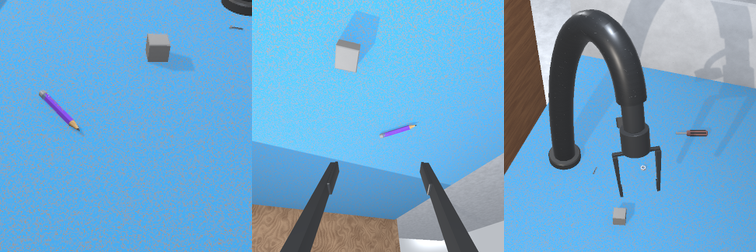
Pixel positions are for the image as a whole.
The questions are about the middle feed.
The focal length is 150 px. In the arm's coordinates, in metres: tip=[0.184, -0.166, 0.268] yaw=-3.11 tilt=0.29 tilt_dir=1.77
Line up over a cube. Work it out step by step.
Cube: pixel (347, 55)
Spot straight below the gripper: (374, 80)
Gap right in the image: about -0.036 m
Gap up in the image: about 0.053 m
Image right, in the arm's axes = (cos(yaw), sin(yaw)) = (cos(-3.11), sin(-3.11)) = (-1.000, -0.032)
Image up, in the arm's axes = (-sin(yaw), cos(yaw)) = (0.032, -1.000)
Move = gap right * image right + gap up * image up = -0.036 * (-1.000, -0.032) + 0.053 * (0.032, -1.000) = (0.038, -0.052) m
New position = tip + move = (0.184, -0.166) + (0.038, -0.052) = (0.222, -0.218) m
Length of the move = sqrt(0.038^2 + (-0.052)^2) = 0.064 m
Lined up before moving (within 0.02 m)? 0.064 >= 0.02, so no
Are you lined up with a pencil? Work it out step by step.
Pencil: pixel (396, 131)
Spot straight below the gripper: (374, 80)
Gap right in the image: about 0.047 m
Gap up in the image: about -0.119 m
Image right, in the arm's axes = (cos(yaw), sin(yaw)) = (cos(-3.11), sin(-3.11)) = (-1.000, -0.032)
Image up, in the arm's axes = (-sin(yaw), cos(yaw)) = (0.032, -1.000)
Move = gap right * image right + gap up * image up = 0.047 * (-1.000, -0.032) + (-0.119) * (0.032, -1.000) = (-0.051, 0.117) m
New position = tip + move = (0.184, -0.166) + (-0.051, 0.117) = (0.133, -0.049) m
Length of the move = sqrt((-0.051)^2 + 0.117^2) = 0.128 m
Lined up (within 0.02 m)? 0.128 >= 0.02, so no
